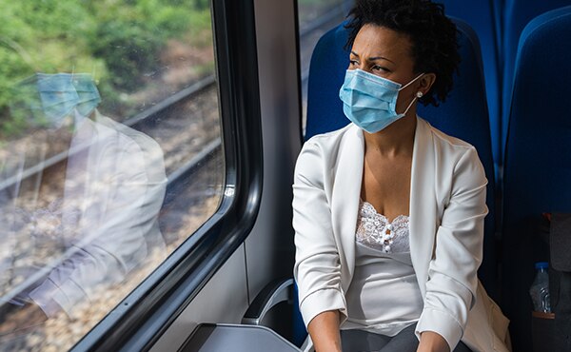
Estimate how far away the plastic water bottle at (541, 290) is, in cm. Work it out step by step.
Endpoints: (537, 262), (541, 312)
Actual size ≈ 13.5 cm
Apparent size = √((541 - 537)² + (312 - 262)²) = 50 px
Focal length ≈ 670 px
Distance = focal length × actual size / apparent size = 670 × 13.5 / 50 = 180.9 cm
